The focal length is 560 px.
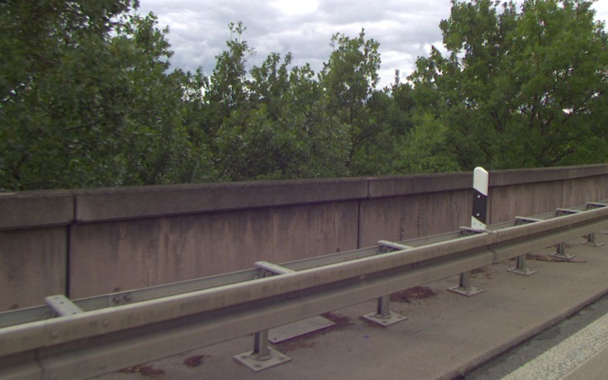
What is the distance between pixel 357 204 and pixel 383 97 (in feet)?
52.3

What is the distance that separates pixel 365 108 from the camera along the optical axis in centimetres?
2182

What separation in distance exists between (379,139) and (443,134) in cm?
320

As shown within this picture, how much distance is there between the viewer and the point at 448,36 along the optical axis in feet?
70.1

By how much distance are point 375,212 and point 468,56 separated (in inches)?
752

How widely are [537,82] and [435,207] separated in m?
14.0

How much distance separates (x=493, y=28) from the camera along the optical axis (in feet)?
74.1

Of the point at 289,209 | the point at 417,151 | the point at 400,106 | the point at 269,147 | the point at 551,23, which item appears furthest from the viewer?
the point at 400,106

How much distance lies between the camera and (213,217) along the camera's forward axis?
456 centimetres

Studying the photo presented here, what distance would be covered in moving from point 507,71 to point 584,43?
3698 mm

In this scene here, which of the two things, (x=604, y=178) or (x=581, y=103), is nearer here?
(x=604, y=178)

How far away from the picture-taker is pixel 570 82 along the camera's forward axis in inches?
842

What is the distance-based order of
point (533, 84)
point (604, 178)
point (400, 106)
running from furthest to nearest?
point (400, 106), point (533, 84), point (604, 178)

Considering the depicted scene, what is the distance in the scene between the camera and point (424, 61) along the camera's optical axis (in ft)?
83.6

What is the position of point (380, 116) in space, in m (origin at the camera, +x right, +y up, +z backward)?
(3.22, 2.96, -23.08)

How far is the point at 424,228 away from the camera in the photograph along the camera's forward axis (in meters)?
6.77

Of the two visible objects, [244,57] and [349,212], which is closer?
[349,212]

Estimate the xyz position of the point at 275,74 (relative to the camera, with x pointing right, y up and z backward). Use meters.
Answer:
(-0.99, 3.95, -19.53)

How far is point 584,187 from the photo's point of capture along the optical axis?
11.2 m

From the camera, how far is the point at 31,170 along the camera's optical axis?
18.8 m

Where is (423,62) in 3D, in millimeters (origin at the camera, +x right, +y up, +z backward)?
(5641, 5746, -25825)

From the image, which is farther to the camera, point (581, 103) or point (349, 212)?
point (581, 103)

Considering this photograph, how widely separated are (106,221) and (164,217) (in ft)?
1.52
